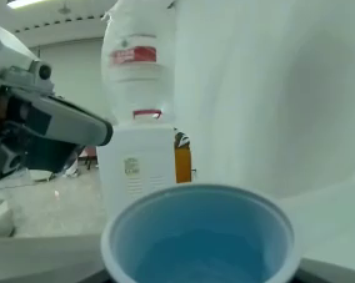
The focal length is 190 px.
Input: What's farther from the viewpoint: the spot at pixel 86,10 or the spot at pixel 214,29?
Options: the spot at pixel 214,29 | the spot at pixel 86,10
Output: the spot at pixel 86,10
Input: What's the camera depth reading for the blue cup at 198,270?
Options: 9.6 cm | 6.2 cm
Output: 9.6 cm
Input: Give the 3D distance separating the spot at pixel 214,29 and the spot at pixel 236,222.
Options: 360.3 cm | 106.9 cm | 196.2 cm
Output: 106.9 cm
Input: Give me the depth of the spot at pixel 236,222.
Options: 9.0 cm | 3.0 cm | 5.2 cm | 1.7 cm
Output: 9.0 cm
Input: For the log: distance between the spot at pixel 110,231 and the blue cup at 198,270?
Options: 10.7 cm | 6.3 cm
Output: 6.3 cm
